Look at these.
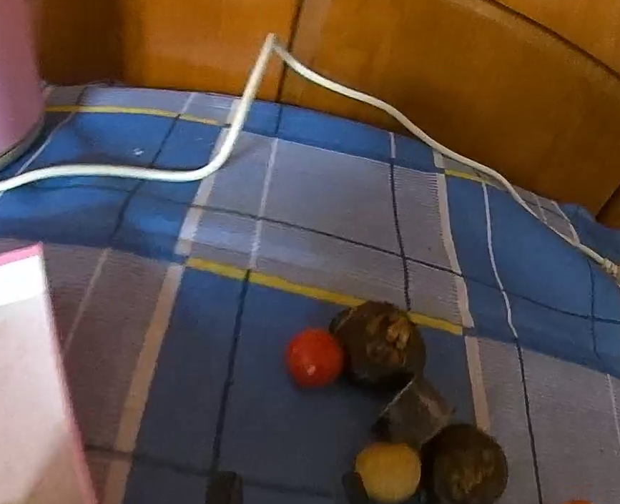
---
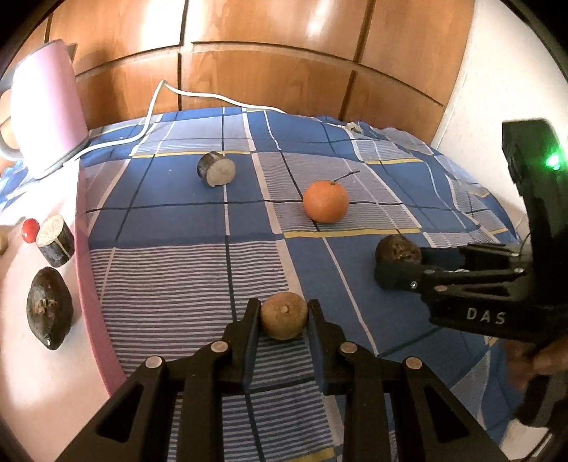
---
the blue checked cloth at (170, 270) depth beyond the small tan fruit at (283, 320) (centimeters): 3
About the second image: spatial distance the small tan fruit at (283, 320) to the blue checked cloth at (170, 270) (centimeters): 8
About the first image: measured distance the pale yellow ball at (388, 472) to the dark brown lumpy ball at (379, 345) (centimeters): 6
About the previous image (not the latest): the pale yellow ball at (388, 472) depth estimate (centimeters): 16
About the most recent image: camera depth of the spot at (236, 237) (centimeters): 17
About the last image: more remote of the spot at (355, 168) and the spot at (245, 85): spot at (245, 85)
